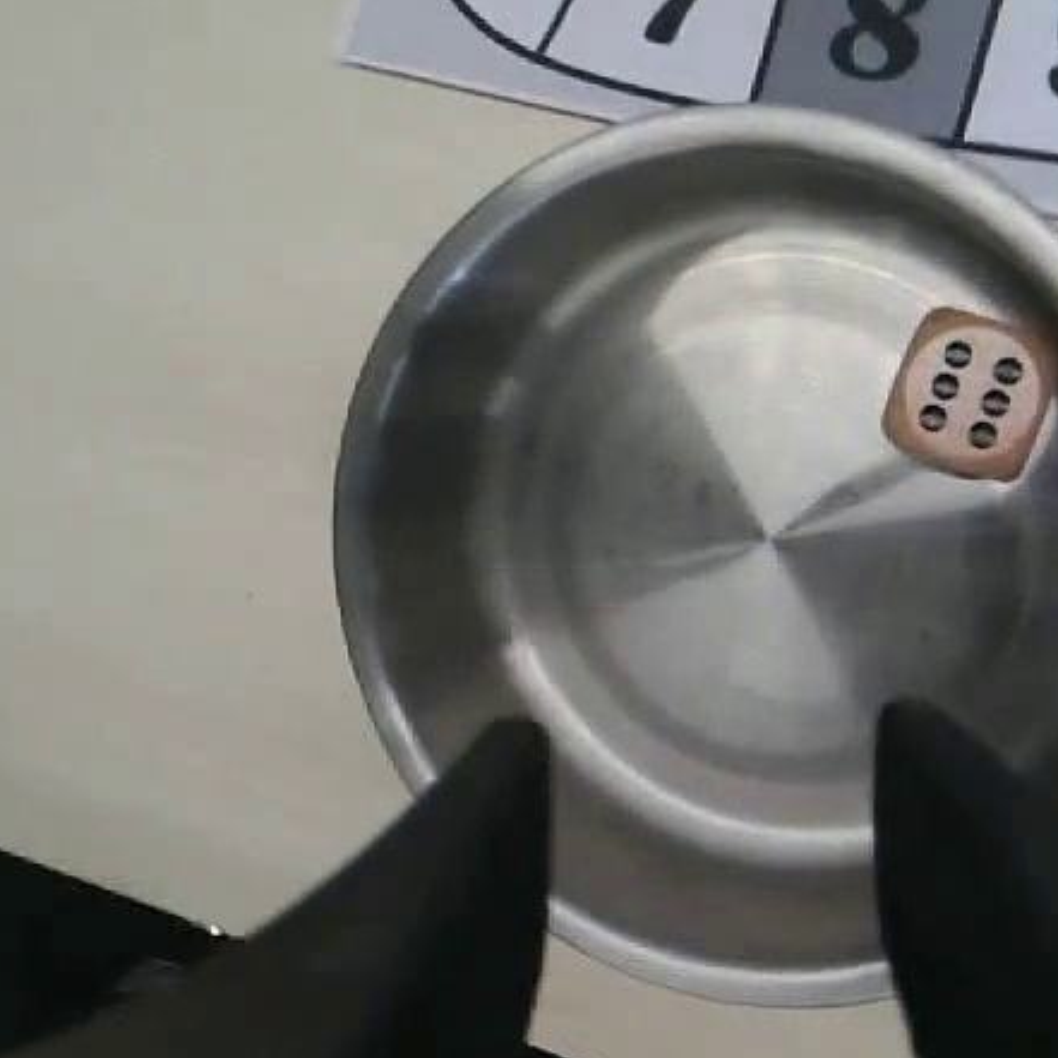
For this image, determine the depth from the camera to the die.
Around 22.8 centimetres.
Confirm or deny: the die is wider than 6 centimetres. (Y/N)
N
